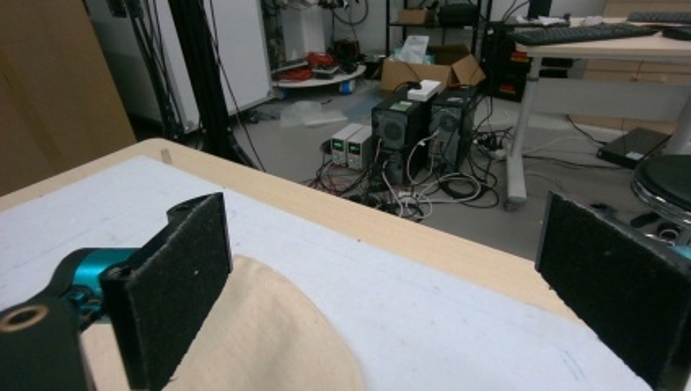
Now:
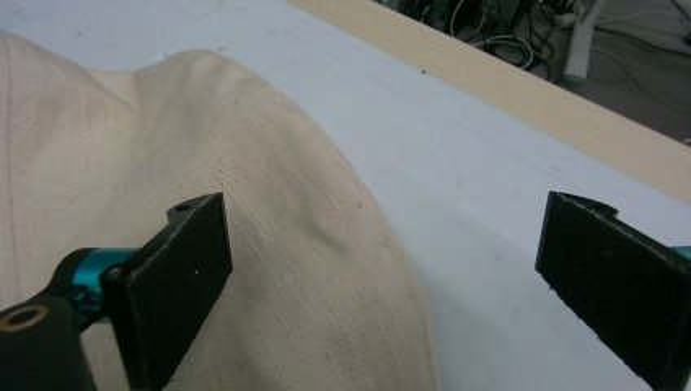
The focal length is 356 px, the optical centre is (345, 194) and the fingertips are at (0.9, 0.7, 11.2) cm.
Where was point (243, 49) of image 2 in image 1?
[251, 242]
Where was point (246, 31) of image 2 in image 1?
[251, 230]
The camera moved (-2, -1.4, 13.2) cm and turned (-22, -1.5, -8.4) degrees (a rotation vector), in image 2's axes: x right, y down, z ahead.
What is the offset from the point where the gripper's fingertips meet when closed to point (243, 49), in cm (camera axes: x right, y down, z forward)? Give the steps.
Match in image 1: (251, 242)
Lens distortion: small
Without the rotation = (251, 242) rotated by (22, 1.5, 8.4) degrees = (262, 90)
Disparity in y = 90 - 49 = 41 px
Pixels from centre = 90 - 194 = -104 px
Depth = (focal length * move down - pixels from centre * move ahead) / disparity = (356 * (-1.4) - (-104) * 13.2) / 41 = (-498.4 - (-1372.8)) / 41 = 874.4 / 41 = 21.3 cm
Right of the camera: about -6.2 cm
Down from the camera: about -8.8 cm
From the fingertips = (right, down, depth) - fingertips = (-6.2, -8.8, 21.3) - (0.9, 0.7, 11.2) = (-7.1, -9.5, 10.1) cm
Between the fingers? no
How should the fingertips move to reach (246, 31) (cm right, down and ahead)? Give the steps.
Match in image 1: (251, 230)
Lens distortion: small
Without the rotation = (251, 230) rotated by (22, 1.5, 8.4) degrees = (263, 77)
Disparity in y = 77 - 31 = 46 px
Pixels from centre = 77 - 194 = -117 px
Depth = (focal length * move down - pixels from centre * move ahead) / disparity = (356 * (-1.4) - (-117) * 13.2) / 46 = (-498.4 - (-1544.4)) / 46 = 1046 / 46 = 22.7 cm
Right of the camera: about -6.3 cm
Down from the camera: about -10.5 cm
From the fingertips = (right, down, depth) - fingertips = (-6.3, -10.5, 22.7) - (0.9, 0.7, 11.2) = (-7.2, -11.2, 11.5) cm
Between the fingers? no
